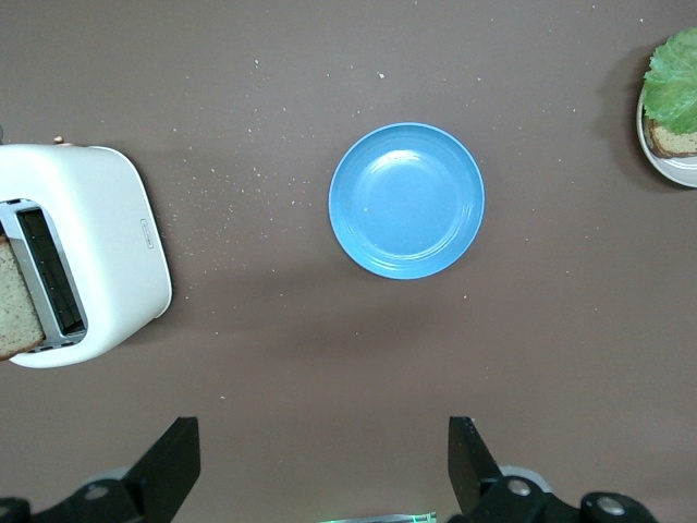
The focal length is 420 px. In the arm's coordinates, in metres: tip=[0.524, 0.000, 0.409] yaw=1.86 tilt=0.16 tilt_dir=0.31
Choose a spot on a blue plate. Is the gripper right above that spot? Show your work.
Blue plate: at (407, 187)
Where the gripper would land: (342, 239)
Gap right in the image ≈ 0.086 m
Gap up in the image ≈ 0.061 m
Image right, in the arm's axes = (cos(yaw), sin(yaw)) = (cos(1.86), sin(1.86)) = (-0.285, 0.958)
Image up, in the arm's axes = (-sin(yaw), cos(yaw)) = (-0.958, -0.285)
Move = gap right × image right + gap up × image up = 0.086 × (-0.285, 0.958) + 0.061 × (-0.958, -0.285) = (-0.083, 0.065) m
Target = tip + move = (0.524, 0.000) + (-0.083, 0.065) = (0.441, 0.065) m
Length of the move = √((-0.083)² + 0.065²) = 0.105 m
Lined up (within 0.02 m)? 0.105 ≥ 0.02, so no
